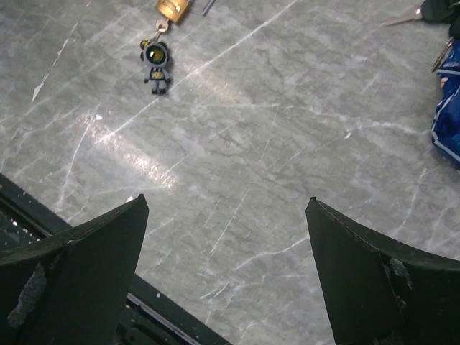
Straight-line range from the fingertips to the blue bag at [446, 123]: 255 millimetres.
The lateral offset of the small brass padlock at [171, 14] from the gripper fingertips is 68 millimetres to the left.
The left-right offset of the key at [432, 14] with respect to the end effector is 205 millimetres to the right.
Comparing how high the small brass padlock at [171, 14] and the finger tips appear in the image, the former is higher.
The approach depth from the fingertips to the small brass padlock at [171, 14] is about 253 millimetres.
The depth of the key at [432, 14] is 286 millimetres.
